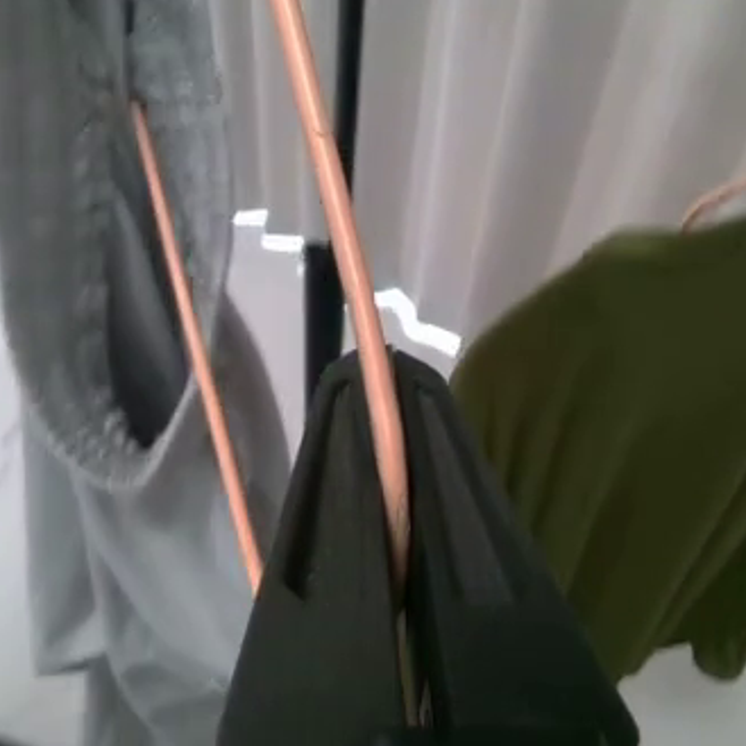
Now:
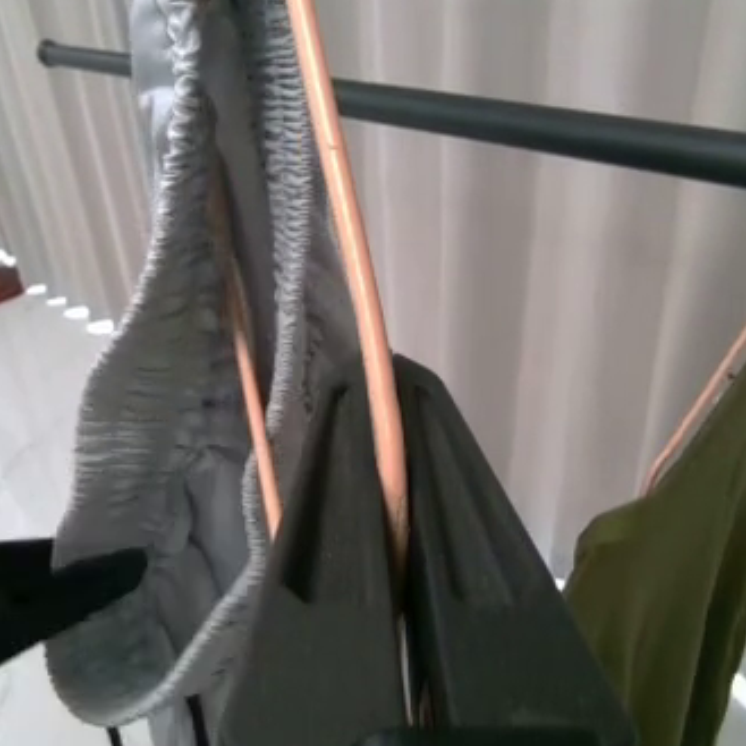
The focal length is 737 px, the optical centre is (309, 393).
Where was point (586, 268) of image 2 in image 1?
[664, 100]
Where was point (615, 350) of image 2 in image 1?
[675, 197]
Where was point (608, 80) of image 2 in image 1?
out of view
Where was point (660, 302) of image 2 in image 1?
[739, 148]
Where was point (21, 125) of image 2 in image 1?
out of view
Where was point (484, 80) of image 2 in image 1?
out of view
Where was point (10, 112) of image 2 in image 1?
out of view
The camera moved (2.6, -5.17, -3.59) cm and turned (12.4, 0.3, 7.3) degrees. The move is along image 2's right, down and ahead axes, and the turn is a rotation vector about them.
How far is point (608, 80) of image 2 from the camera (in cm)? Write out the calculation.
Match in image 1: out of view, so can't triangulate
Estimated depth ≈ 101.7 cm
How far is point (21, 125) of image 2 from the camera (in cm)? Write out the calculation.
Match in image 1: out of view, so can't triangulate
Estimated depth ≈ 234.9 cm
